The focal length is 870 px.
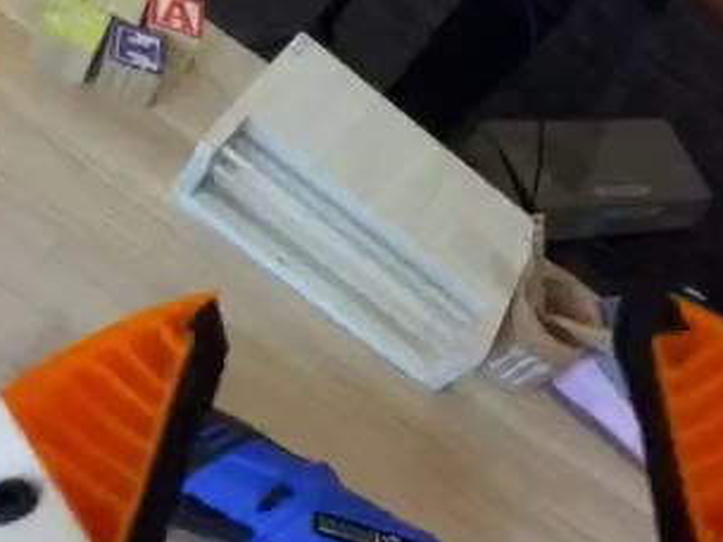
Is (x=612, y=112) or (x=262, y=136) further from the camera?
(x=612, y=112)

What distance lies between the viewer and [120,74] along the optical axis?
18.70 inches

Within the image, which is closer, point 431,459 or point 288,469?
point 288,469

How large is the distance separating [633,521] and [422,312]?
0.191 metres

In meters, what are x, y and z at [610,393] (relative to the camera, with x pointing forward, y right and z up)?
(0.527, 0.152, -0.075)

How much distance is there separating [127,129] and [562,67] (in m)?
2.057

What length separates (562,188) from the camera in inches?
73.20

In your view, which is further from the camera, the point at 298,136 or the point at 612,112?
the point at 612,112

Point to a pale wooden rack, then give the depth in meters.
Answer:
(365, 236), 0.475 meters

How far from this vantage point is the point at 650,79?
101.04 inches

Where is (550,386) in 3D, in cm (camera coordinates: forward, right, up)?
(54.6, 11.9, -7.3)

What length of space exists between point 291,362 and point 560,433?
18.0 cm

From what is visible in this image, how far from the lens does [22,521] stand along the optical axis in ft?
0.374

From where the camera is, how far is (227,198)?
479 mm

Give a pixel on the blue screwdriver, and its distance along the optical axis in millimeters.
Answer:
[303,524], 375 millimeters

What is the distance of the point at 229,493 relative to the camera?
1.227 ft

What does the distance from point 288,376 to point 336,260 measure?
70mm

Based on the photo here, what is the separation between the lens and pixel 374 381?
1.590ft

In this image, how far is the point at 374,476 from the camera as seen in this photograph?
456mm
